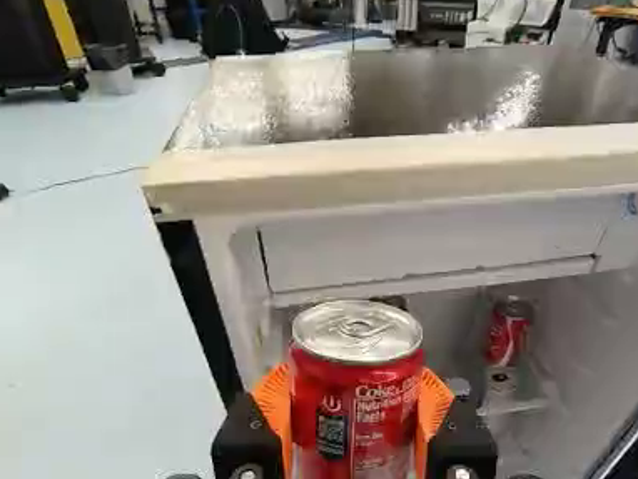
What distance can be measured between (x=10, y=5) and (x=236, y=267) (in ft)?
14.538

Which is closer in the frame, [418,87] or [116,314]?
[418,87]

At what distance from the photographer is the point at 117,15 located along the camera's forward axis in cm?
422.7

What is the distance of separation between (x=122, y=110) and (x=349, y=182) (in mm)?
3828

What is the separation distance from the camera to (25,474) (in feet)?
2.824

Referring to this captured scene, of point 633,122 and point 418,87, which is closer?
point 633,122

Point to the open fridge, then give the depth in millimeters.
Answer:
(475, 169), 239 millimeters

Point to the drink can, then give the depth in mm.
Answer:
[358,424], 148 mm

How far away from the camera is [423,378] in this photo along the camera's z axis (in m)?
0.171

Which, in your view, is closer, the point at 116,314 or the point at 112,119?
the point at 116,314

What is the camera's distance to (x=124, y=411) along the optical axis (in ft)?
3.266

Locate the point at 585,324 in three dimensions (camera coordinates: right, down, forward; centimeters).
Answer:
(34.3, 10.7, 47.4)

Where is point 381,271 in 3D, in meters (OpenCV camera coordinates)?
(0.058, 0.030, 0.363)

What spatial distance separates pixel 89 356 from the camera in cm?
118.4

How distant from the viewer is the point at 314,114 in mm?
353

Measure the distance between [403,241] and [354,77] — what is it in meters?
0.193

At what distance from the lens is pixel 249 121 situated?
1.138ft

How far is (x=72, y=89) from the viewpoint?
3925 millimetres

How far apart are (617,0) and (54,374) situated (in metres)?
3.508
